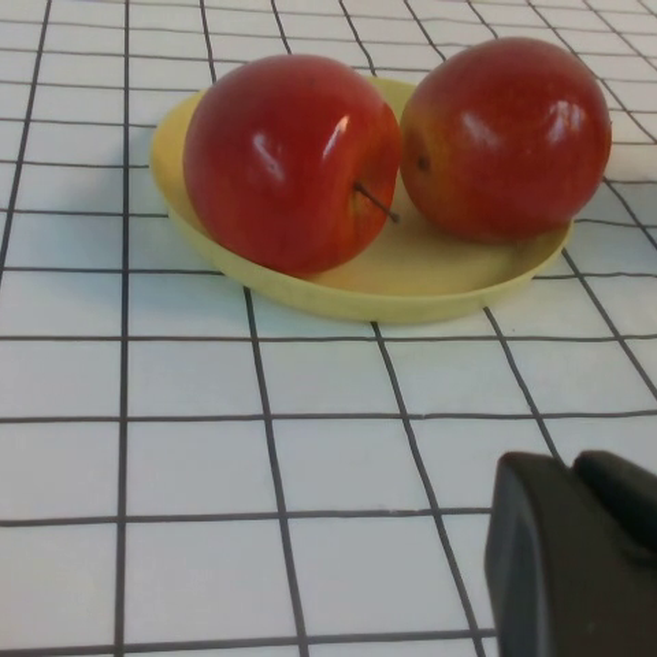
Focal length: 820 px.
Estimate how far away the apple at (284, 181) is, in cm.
30.2
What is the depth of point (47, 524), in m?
0.243
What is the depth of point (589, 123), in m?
0.311
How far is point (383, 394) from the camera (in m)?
0.295
